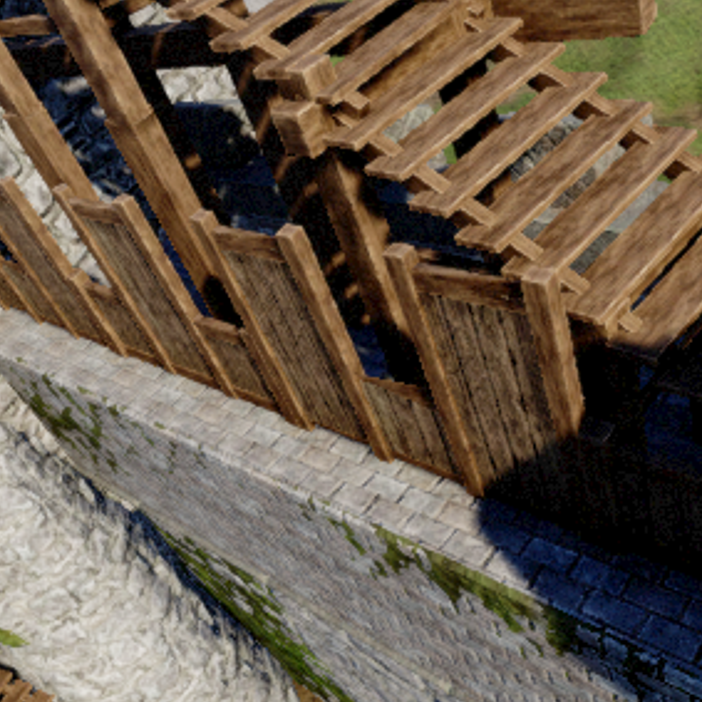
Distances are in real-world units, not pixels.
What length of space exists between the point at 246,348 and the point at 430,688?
563cm

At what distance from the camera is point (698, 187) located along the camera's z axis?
5190 millimetres

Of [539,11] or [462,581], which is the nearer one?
[462,581]

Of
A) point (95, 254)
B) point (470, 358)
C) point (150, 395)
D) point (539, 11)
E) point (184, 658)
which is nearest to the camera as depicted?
point (470, 358)

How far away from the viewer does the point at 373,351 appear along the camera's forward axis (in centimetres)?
943

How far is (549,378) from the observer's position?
438 centimetres

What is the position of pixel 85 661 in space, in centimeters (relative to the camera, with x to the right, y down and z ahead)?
(-396, 471, 1194)

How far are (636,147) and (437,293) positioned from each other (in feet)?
6.64

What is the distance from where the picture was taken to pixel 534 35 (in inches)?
241

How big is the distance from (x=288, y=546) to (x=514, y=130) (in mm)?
4516

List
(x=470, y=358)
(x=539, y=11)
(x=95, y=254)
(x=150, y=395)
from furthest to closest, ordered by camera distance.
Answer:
(x=150, y=395) → (x=95, y=254) → (x=539, y=11) → (x=470, y=358)

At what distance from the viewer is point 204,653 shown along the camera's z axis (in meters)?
13.2

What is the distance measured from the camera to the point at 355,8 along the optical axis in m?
5.81

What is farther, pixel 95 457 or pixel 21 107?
pixel 95 457

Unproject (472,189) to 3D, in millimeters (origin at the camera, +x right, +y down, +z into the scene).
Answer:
(782, -999, 5027)

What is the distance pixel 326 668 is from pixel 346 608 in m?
5.99

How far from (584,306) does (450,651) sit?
362cm

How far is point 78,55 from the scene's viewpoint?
696 cm

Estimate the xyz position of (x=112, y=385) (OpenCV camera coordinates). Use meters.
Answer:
(-2.55, 0.41, 8.76)

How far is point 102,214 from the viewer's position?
22.8 feet

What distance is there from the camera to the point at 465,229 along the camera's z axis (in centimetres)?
505

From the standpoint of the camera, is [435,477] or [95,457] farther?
[95,457]

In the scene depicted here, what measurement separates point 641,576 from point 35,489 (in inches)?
339
